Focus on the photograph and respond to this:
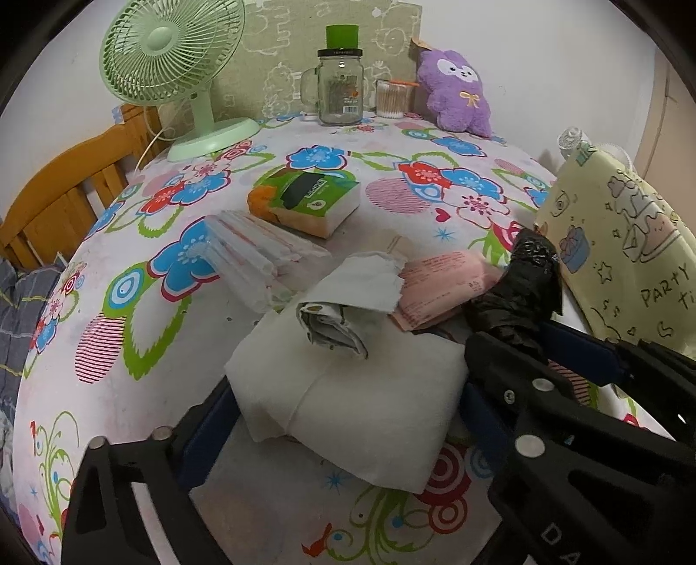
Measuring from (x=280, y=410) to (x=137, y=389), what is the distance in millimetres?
96

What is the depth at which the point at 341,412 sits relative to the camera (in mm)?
86

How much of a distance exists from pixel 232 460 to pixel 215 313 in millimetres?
82

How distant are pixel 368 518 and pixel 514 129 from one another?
83.1cm

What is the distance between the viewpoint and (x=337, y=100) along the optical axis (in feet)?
1.092

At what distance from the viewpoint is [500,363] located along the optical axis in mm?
85

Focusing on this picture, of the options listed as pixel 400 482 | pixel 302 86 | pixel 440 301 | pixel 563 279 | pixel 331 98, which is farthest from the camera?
pixel 302 86

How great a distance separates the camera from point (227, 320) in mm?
137

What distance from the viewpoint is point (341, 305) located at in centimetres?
9.5

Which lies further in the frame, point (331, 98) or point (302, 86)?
point (302, 86)

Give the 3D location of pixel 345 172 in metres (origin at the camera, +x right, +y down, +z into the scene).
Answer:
(-0.005, -0.133, 0.247)

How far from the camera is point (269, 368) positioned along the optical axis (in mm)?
94

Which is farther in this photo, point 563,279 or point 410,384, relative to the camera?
point 563,279

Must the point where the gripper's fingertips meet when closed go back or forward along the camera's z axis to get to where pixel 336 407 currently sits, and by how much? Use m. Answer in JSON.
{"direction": "back", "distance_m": 0.044}

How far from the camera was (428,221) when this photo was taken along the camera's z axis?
0.638ft

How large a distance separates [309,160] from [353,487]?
301 millimetres

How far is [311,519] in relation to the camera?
7.9cm

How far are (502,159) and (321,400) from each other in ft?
1.352

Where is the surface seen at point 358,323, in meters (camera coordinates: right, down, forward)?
(0.003, 0.007, 0.096)

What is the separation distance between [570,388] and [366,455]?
70 mm

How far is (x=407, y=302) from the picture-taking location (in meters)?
0.132

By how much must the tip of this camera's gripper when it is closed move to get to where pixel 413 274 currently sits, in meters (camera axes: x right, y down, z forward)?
(0.035, -0.051, 0.015)

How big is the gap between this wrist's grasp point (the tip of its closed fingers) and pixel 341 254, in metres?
0.076

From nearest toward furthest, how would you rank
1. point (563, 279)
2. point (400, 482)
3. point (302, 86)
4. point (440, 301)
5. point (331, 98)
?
point (400, 482)
point (440, 301)
point (563, 279)
point (331, 98)
point (302, 86)

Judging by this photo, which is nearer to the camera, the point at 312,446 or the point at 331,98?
the point at 312,446

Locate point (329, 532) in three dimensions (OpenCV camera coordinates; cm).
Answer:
(-0.8, 8.9, 7.6)

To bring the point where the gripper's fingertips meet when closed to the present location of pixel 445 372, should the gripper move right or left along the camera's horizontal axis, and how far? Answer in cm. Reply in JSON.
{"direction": "right", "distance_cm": 3.8}
